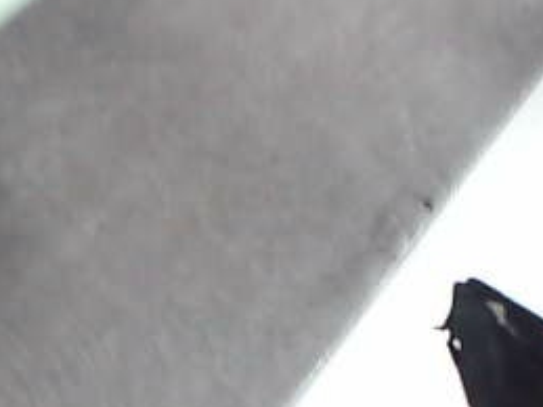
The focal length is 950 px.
- nearest pick (the surface at column 470, row 366, the surface at column 66, row 116): the surface at column 470, row 366
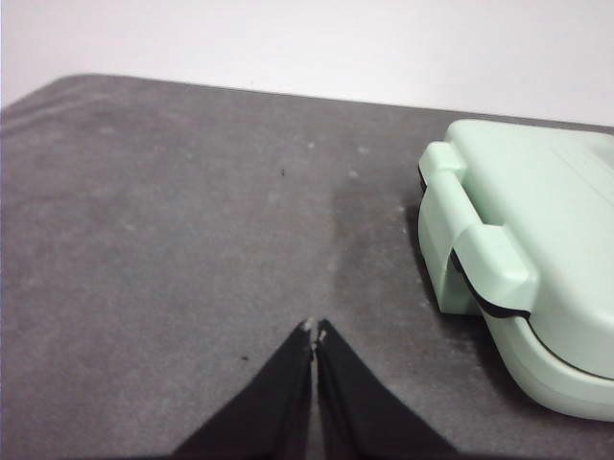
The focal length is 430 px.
- nearest pick (the flat green griddle at column 522, row 260, the surface at column 187, row 191): the flat green griddle at column 522, row 260
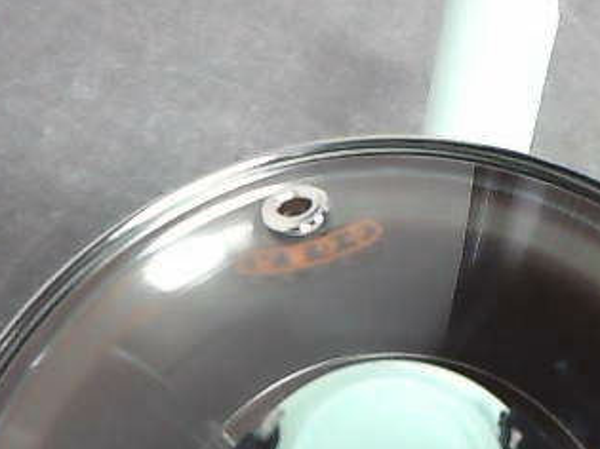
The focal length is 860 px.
- nearest pick (the surface at column 143, row 337, the surface at column 475, row 92): the surface at column 143, row 337
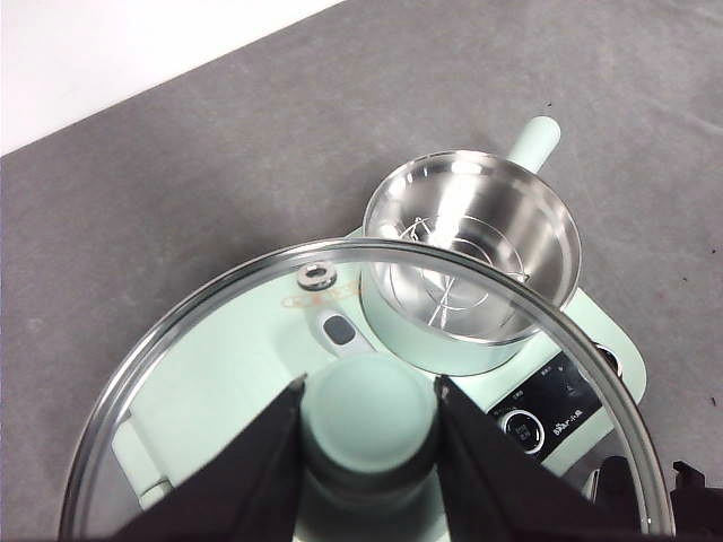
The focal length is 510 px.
- nearest pick (the surface at column 424, row 278, the surface at column 132, row 295): the surface at column 424, row 278
